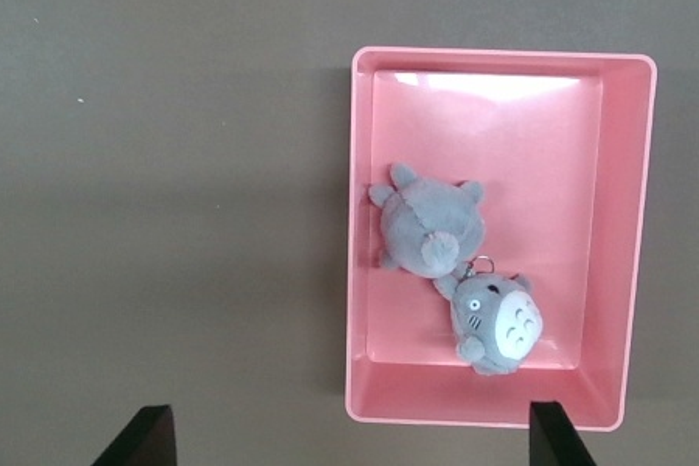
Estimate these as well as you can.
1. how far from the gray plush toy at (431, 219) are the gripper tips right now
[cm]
36.4cm.
